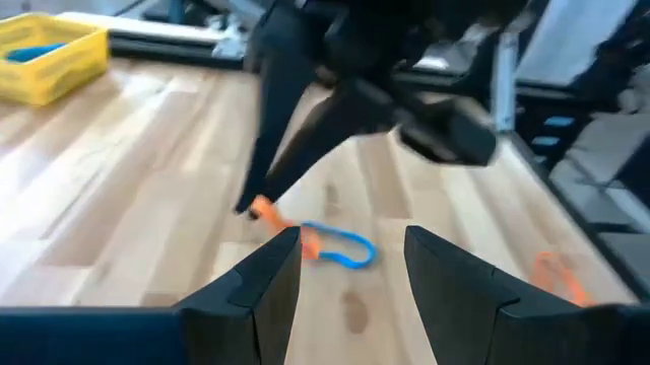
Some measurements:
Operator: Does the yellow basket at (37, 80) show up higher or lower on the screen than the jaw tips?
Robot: In the image, the yellow basket at (37, 80) appears higher than the jaw tips.
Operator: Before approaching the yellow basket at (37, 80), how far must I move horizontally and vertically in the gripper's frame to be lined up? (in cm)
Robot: It's 33.4 cm left and 4.1 cm up.
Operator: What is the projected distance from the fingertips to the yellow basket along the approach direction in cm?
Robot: Approx. 28.2 cm.
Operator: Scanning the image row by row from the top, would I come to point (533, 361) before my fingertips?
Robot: No.
